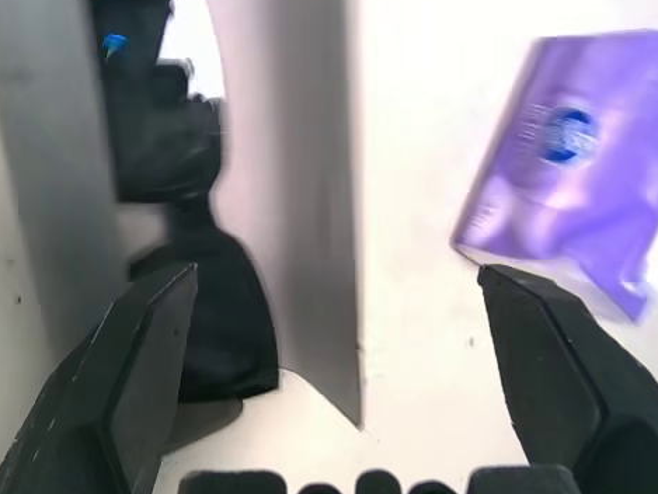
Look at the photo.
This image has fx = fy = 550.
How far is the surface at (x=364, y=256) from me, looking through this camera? 0.248 meters
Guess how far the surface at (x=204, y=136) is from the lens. 0.160 meters
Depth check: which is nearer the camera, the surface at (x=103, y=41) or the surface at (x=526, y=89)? the surface at (x=103, y=41)
